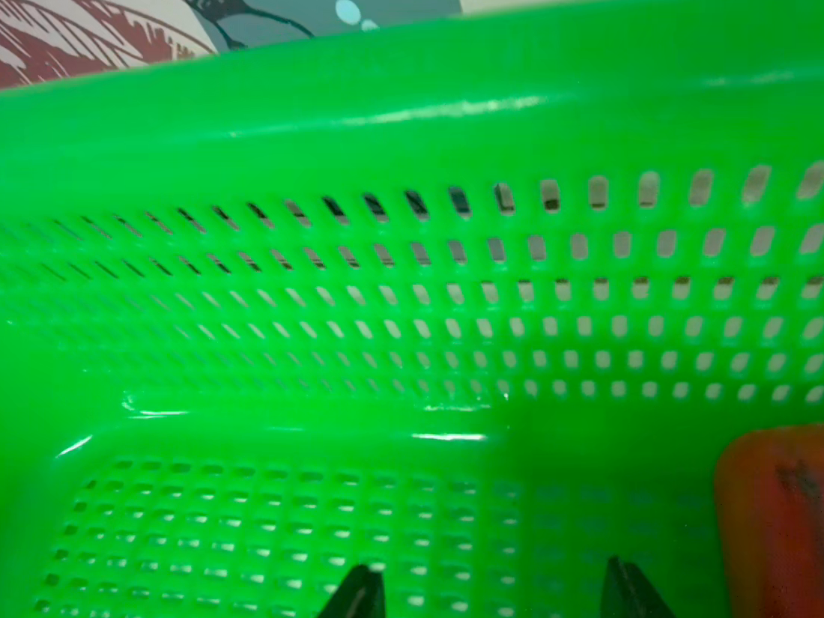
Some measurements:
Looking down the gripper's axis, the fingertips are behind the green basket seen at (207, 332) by 4.7 centimetres.
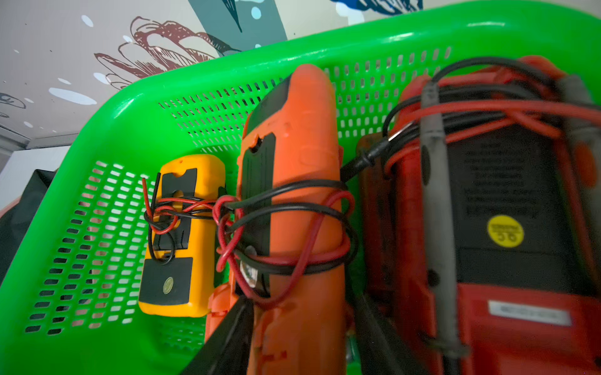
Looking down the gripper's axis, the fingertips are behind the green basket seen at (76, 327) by 3.9 centimetres.
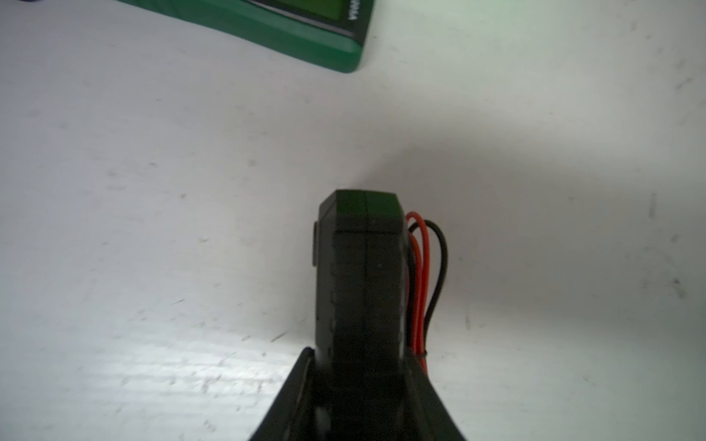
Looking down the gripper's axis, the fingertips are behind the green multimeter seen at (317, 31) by 9.7 centimetres.
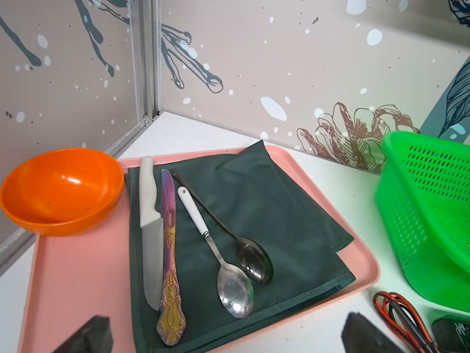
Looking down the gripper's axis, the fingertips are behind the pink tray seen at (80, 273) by 12.4 centimetres.
